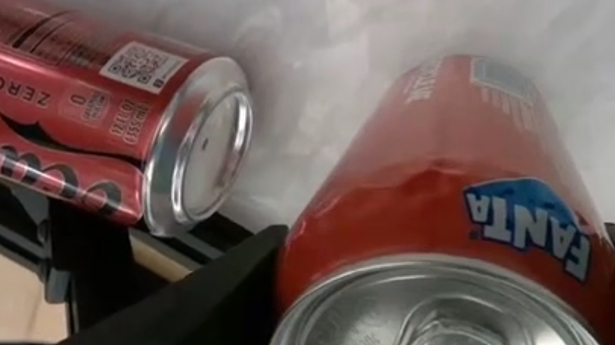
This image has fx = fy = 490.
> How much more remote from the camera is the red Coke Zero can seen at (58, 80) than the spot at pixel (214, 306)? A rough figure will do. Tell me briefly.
Around 8 cm deeper.
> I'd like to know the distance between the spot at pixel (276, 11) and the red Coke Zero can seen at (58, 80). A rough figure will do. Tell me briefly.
My estimate is 8 cm.
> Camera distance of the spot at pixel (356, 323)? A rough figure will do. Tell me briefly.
Estimated at 7 cm.
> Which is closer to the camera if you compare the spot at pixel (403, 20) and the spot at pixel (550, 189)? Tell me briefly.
The spot at pixel (550, 189) is nearer the lens.
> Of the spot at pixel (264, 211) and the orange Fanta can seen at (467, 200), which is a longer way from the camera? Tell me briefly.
The spot at pixel (264, 211), it's more distant.
